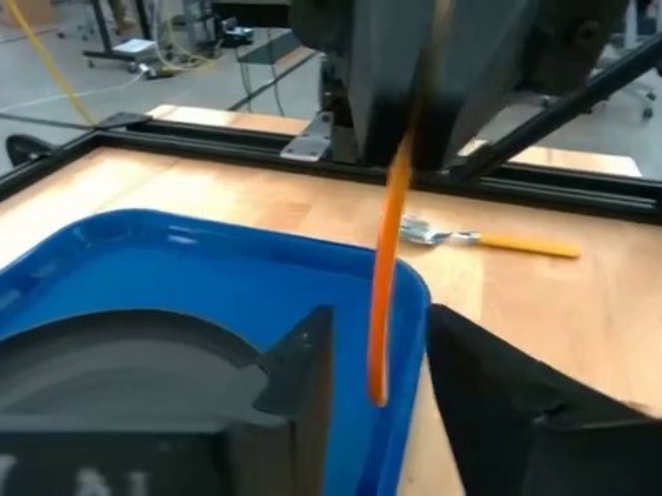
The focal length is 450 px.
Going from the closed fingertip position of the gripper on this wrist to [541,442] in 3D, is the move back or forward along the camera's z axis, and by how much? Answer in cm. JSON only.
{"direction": "back", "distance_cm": 5.4}

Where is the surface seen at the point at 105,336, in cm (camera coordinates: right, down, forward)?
(-15.9, 6.3, 31.4)

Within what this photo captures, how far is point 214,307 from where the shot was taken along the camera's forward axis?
1.241ft

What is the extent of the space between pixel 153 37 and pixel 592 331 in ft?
16.965

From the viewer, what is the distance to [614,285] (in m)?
0.397

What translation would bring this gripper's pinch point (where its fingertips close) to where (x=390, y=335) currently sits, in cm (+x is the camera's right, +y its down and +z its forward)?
(3.6, 4.9, 24.1)

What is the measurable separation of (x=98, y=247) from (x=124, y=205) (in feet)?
0.265

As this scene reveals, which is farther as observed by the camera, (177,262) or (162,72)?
(162,72)

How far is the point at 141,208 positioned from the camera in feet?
1.521

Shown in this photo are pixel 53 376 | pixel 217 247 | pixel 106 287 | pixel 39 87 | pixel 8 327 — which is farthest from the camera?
pixel 39 87

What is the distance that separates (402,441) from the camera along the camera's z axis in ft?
0.830

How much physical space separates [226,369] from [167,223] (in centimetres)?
21.6

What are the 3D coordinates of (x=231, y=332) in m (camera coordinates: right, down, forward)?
(-0.066, 0.056, 0.293)

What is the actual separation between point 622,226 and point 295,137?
0.416 m

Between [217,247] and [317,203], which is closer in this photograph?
[217,247]

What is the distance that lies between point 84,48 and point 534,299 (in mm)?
5833

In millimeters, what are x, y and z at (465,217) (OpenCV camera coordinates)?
(148, -34, 491)

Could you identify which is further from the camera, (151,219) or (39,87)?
(39,87)

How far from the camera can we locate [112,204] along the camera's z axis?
1.691 feet

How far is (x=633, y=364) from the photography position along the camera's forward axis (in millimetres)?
324

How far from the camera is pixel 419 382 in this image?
313 millimetres

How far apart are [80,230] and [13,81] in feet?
15.517

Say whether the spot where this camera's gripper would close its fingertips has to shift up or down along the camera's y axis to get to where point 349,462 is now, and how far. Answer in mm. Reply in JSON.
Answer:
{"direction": "down", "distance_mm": 108}

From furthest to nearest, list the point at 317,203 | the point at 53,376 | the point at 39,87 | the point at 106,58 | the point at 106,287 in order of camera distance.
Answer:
1. the point at 106,58
2. the point at 39,87
3. the point at 317,203
4. the point at 106,287
5. the point at 53,376

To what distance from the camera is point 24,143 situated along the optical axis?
584 mm

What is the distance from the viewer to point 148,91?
12.643 ft

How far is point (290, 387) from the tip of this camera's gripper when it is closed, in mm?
47
